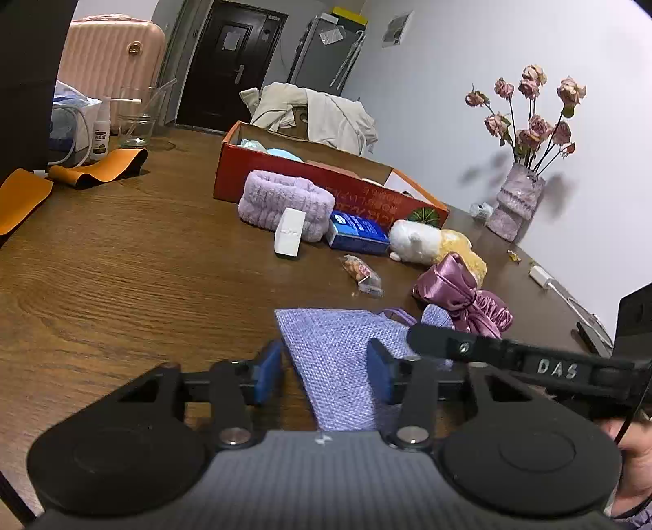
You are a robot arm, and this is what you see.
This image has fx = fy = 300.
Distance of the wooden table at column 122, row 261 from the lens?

20.4 centimetres.

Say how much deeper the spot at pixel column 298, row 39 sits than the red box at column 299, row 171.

326.4 centimetres.

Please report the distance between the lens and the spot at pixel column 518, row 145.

75.6 centimetres.

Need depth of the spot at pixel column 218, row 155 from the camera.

51.0 centimetres.

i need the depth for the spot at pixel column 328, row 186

36.7 centimetres.

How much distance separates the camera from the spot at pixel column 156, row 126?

58.9 centimetres.

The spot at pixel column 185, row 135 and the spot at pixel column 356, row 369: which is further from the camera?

The spot at pixel column 185, row 135.

